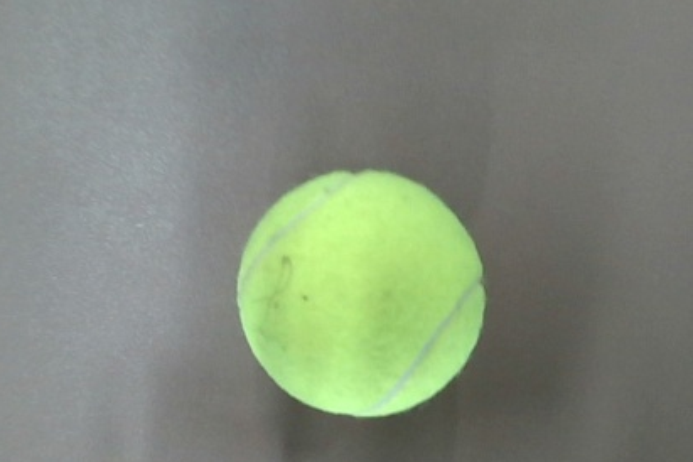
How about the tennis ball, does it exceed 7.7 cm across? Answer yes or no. no
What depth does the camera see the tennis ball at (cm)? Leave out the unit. 15.2
